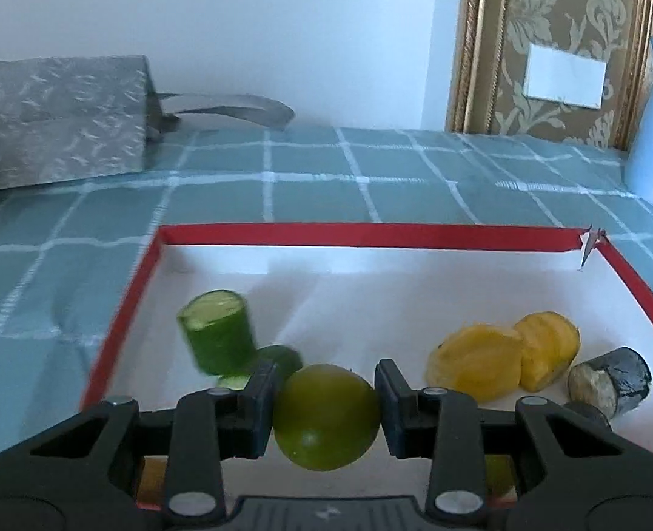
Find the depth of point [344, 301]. Estimated at 27.1 cm.
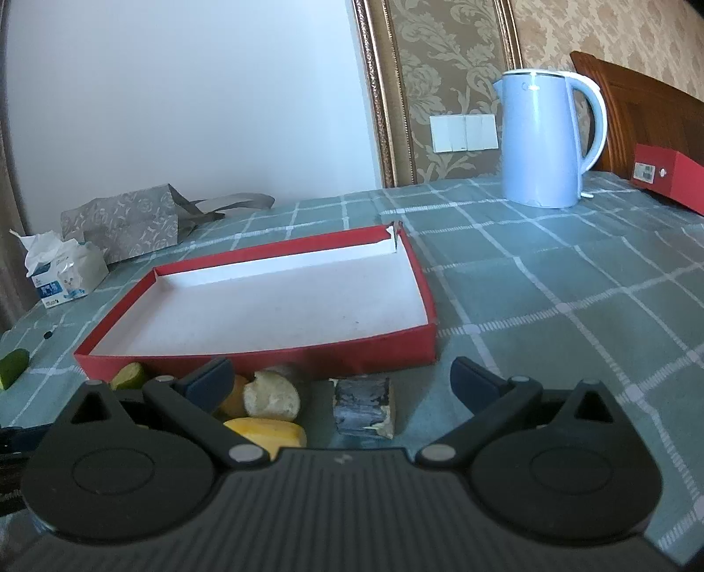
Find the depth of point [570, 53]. Estimated at 61.0 cm.
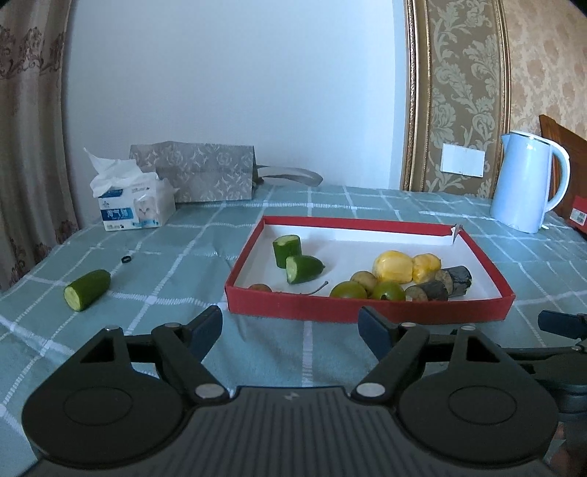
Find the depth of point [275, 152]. Estimated at 82.0 cm.
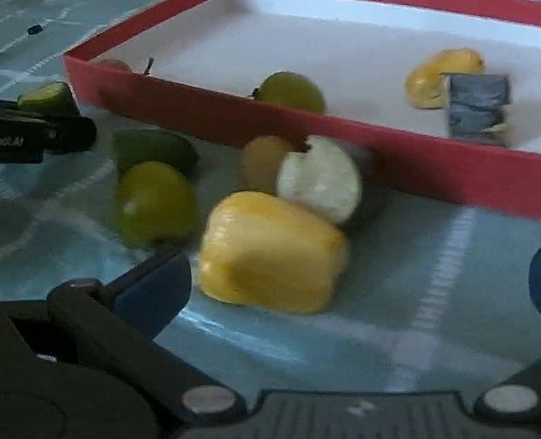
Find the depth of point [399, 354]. Estimated at 16.0 cm.
